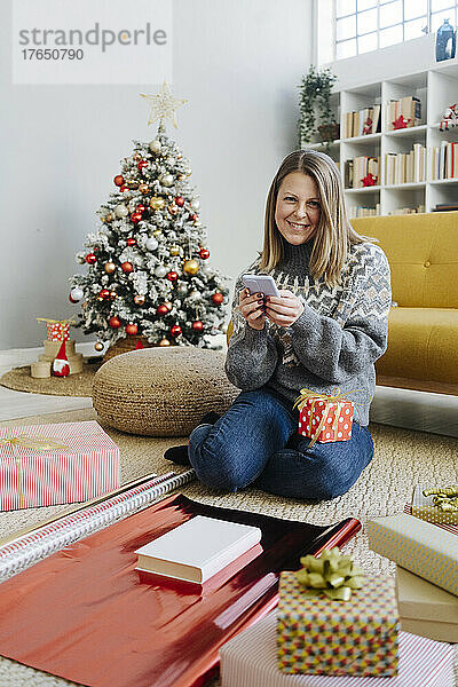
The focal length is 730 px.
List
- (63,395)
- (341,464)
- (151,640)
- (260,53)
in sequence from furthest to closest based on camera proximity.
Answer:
1. (260,53)
2. (63,395)
3. (341,464)
4. (151,640)

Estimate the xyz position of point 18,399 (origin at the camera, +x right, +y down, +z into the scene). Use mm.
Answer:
(-986, 261, 3424)

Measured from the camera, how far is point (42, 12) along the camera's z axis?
4559 millimetres

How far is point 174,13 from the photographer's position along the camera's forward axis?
5156 mm

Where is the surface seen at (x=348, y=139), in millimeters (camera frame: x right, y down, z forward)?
(951, -1625, 5801)

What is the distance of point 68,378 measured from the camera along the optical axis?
13.1 feet

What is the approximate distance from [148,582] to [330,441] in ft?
2.28

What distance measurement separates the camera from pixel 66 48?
470cm

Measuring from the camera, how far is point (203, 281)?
4203 mm

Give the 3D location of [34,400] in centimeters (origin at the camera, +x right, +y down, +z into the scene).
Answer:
(-90, 26, 338)

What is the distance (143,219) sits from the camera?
412 centimetres

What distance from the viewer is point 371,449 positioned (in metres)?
1.96

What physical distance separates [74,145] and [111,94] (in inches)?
18.4

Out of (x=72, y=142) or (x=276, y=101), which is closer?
(x=72, y=142)

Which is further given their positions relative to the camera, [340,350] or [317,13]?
[317,13]

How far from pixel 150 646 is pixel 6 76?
13.7 ft

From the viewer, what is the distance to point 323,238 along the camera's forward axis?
1924 millimetres

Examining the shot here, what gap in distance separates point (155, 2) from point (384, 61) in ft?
5.99

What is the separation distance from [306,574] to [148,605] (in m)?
0.34

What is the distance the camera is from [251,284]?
1.76 meters

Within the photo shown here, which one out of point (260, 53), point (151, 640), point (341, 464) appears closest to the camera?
point (151, 640)

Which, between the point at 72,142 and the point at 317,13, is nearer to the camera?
the point at 72,142

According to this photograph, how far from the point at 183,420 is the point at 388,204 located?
3.74m
